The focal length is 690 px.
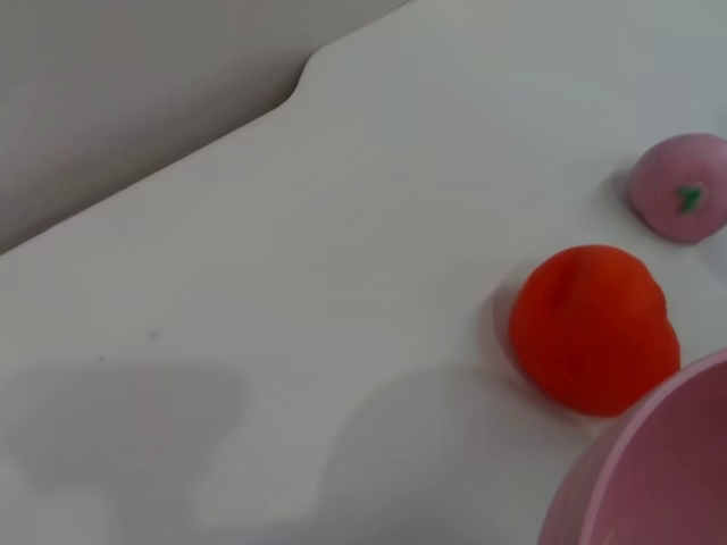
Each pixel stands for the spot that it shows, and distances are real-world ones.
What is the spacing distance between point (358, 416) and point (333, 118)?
18.8cm

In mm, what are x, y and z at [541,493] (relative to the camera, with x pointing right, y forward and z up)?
(85, 319, -100)

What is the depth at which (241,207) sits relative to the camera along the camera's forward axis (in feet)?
1.230

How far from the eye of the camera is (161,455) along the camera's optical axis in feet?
0.981

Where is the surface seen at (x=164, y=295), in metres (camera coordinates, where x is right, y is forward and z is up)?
(-0.094, 0.339, -0.010)

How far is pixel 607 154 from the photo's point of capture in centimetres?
44.4

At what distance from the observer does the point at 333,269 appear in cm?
36.3

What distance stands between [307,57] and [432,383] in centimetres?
23.2

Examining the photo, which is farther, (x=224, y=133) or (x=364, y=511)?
(x=224, y=133)

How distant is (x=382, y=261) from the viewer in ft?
1.218

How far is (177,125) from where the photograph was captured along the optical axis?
40.2 cm

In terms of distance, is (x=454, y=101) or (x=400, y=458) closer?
(x=400, y=458)

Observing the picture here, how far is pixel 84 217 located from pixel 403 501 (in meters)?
0.212

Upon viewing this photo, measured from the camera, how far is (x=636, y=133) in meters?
0.459

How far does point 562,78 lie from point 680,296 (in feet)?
0.567

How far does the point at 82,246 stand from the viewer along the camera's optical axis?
34.7cm

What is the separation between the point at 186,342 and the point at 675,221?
11.00 inches

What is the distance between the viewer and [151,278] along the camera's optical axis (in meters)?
0.343

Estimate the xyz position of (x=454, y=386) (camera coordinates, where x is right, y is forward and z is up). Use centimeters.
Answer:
(4.9, 34.0, -5.5)

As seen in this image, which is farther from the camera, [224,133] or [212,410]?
[224,133]

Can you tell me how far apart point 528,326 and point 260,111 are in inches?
8.90
